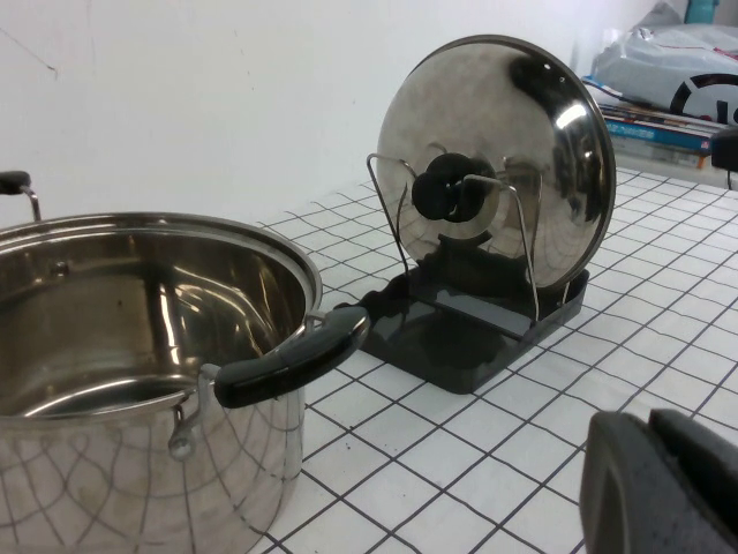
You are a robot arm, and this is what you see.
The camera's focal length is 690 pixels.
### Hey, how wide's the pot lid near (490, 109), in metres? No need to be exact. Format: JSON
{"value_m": 0.19}

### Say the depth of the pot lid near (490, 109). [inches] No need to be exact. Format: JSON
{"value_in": 20}

